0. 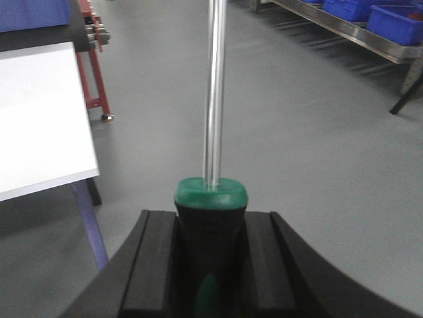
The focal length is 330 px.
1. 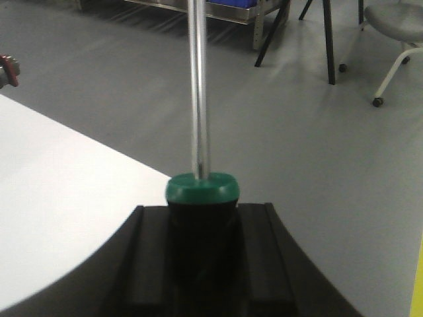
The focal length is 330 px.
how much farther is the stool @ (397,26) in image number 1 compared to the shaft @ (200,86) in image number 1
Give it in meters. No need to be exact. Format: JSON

{"answer_m": 1.7}

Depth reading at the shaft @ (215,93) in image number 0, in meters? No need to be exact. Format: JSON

{"answer_m": 0.1}

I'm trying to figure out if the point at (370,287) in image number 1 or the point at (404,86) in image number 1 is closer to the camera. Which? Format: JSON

{"answer": "point at (370,287) in image number 1"}

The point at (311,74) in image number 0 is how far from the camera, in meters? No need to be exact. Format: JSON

{"answer_m": 2.5}

